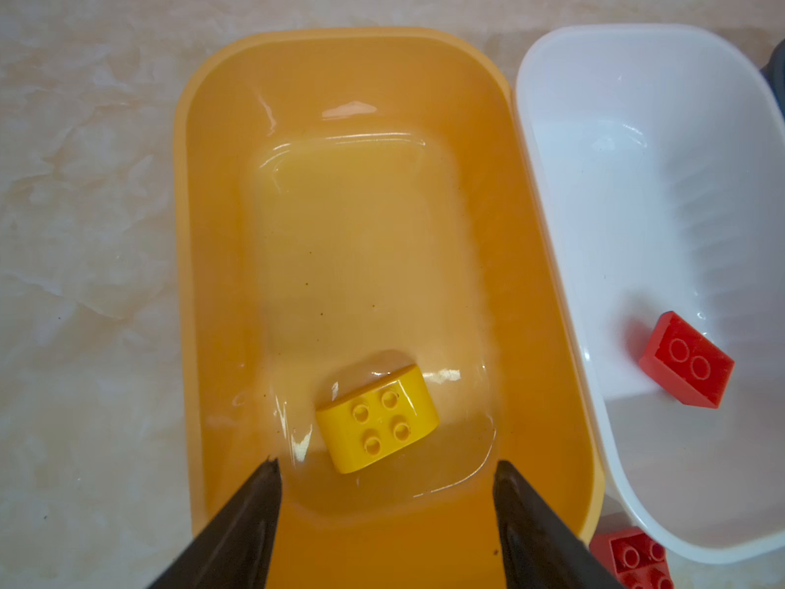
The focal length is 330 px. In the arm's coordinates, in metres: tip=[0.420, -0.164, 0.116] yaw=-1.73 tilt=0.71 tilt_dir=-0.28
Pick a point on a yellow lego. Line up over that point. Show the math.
Yellow lego: pixel (372, 422)
Going straight down, the gripper lands at: (367, 431)
Offset right in the image ≈ 0.002 m
Offset up in the image ≈ 0.003 m
Image right, in the arm's axes = (cos(yaw), sin(yaw)) = (cos(-1.73), sin(-1.73)) = (-0.159, -0.987)
Image up, in the arm's axes = (-sin(yaw), cos(yaw)) = (0.987, -0.159)
Move = offset right × image right + offset up × image up = 0.002 × (-0.159, -0.987) + 0.003 × (0.987, -0.159) = (0.003, -0.002) m
Target = tip + move = (0.420, -0.164) + (0.003, -0.002) = (0.423, -0.166) m
Length of the move = √(0.003² + (-0.002)²) = 0.004 m
Lined up before the move (within 0.02 m)? 0.004 < 0.02, so yes
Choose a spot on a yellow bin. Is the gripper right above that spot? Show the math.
Yellow bin: pixel (365, 258)
Going straight down, the gripper lands at: (367, 431)
Offset right in the image ≈ -0.001 m
Offset up in the image ≈ 0.092 m
Image right, in the arm's axes = (cos(yaw), sin(yaw)) = (cos(-1.73), sin(-1.73)) = (-0.159, -0.987)
Image up, in the arm's axes = (-sin(yaw), cos(yaw)) = (0.987, -0.159)
Move = offset right × image right + offset up × image up = -0.001 × (-0.159, -0.987) + 0.092 × (0.987, -0.159) = (0.091, -0.014) m
Target = tip + move = (0.420, -0.164) + (0.091, -0.014) = (0.511, -0.178) m
Length of the move = √(0.091² + (-0.014)²) = 0.092 m
Lined up (within 0.02 m)? 0.092 ≥ 0.02, so no
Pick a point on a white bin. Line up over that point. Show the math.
White bin: pixel (686, 224)
Going straight down, the gripper lands at: (367, 431)
Offset right in the image ≈ 0.225 m
Offset up in the image ≈ 0.122 m
Image right, in the arm's axes = (cos(yaw), sin(yaw)) = (cos(-1.73), sin(-1.73)) = (-0.159, -0.987)
Image up, in the arm's axes = (-sin(yaw), cos(yaw)) = (0.987, -0.159)
Move = offset right × image right + offset up × image up = 0.225 × (-0.159, -0.987) + 0.122 × (0.987, -0.159) = (0.085, -0.241) m
Target = tip + move = (0.420, -0.164) + (0.085, -0.241) = (0.505, -0.405) m
Length of the move = √(0.085² + (-0.241)²) = 0.256 m
Lined up before the move (within 0.02 m)? 0.256 ≥ 0.02, so no
